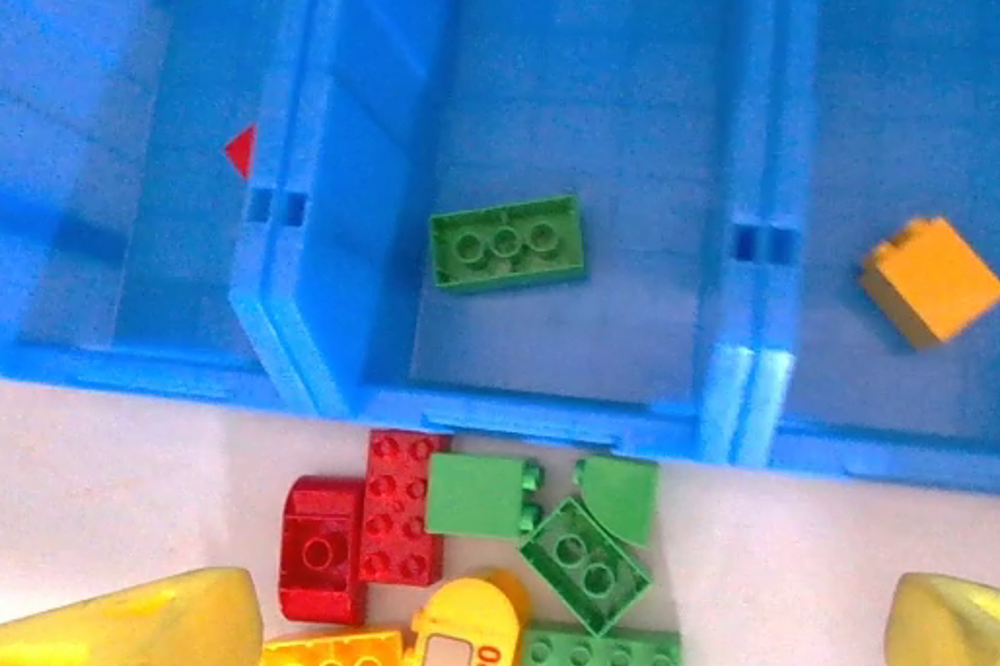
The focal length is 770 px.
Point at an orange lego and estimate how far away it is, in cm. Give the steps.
Location: (936, 279)
Edge pixels: (891, 238), (967, 326)
Size in the image = √((967 - 891)² + (326 - 238)²) = 116 px
Physical size ≈ 4.4 cm
Depth = focal length · physical size / size in the image = 770 · 4.4 / 116 = 29.2 cm
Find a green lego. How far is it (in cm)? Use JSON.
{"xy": [506, 242], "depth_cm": 33.1}
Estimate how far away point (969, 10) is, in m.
0.331
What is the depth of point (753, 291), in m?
0.222
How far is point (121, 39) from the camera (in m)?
0.351
